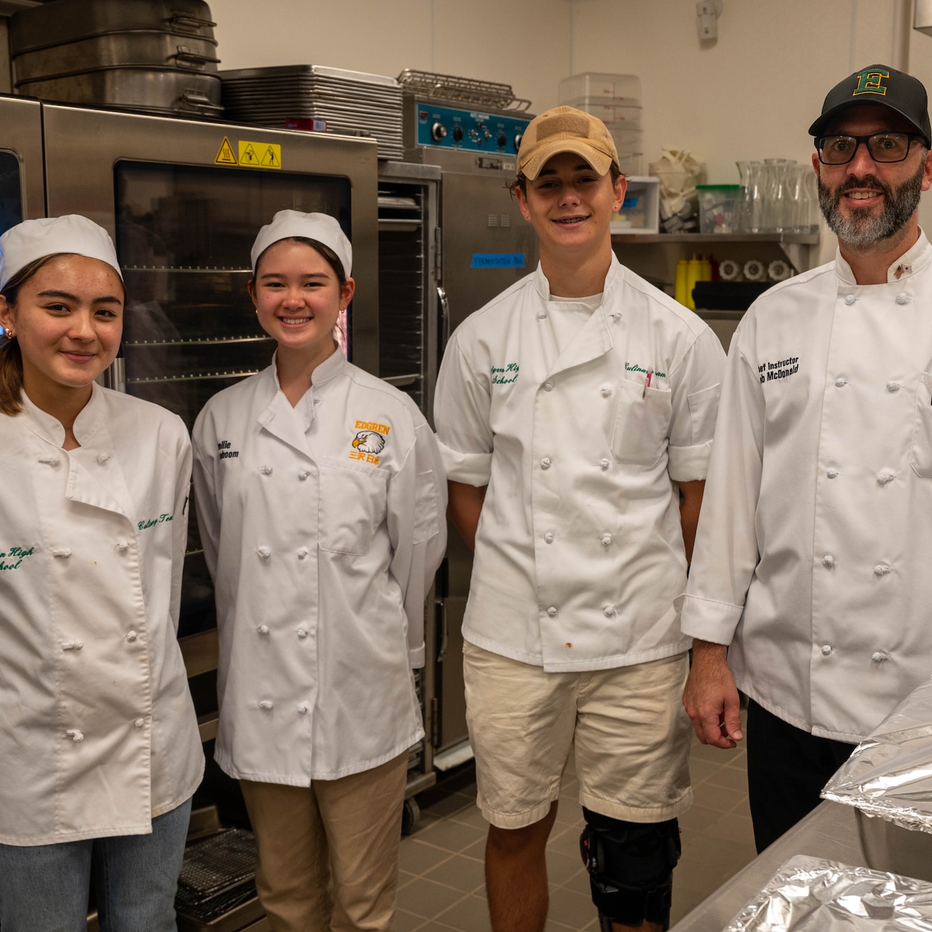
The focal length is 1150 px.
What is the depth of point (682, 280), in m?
4.832
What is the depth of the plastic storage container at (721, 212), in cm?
457.4
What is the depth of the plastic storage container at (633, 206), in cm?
468.0
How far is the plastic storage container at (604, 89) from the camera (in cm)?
489.1
